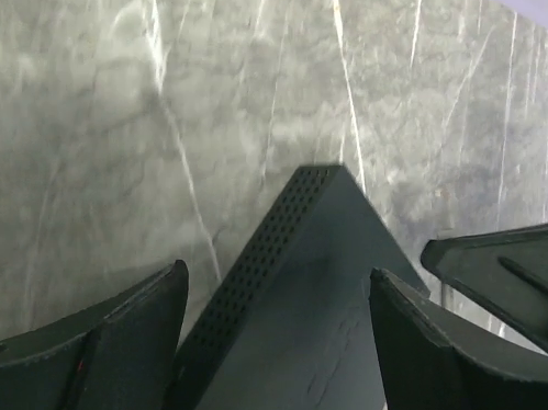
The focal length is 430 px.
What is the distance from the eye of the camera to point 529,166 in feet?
1.26

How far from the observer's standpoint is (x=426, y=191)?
265mm

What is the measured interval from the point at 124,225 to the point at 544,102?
0.42 meters

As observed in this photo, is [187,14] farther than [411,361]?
Yes

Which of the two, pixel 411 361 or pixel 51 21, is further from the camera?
pixel 51 21

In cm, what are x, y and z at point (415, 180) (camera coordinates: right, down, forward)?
(8.5, -1.5, 25.6)

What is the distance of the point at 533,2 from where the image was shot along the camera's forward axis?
1.118 feet

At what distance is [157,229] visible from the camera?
148 millimetres

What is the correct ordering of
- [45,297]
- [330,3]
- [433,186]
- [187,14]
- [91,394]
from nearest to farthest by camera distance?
[91,394] < [45,297] < [187,14] < [330,3] < [433,186]

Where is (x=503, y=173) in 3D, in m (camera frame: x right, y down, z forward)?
(0.189, -0.026, 0.345)

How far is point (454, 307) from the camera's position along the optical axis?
0.29m

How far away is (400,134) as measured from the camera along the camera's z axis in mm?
244

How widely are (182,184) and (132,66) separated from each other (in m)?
0.04

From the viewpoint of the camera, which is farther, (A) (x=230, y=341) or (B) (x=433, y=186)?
(B) (x=433, y=186)

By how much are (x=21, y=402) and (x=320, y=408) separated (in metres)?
0.13

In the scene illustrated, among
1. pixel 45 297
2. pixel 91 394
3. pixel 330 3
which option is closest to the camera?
pixel 91 394

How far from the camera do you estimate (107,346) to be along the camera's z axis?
0.09m

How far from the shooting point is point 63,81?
129 millimetres

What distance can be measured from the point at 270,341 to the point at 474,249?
0.11m

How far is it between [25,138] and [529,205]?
0.41 meters

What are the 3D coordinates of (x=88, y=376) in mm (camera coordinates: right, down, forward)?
(-35, 33, 82)

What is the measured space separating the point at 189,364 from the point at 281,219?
6.3 cm

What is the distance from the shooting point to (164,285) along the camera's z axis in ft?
0.42
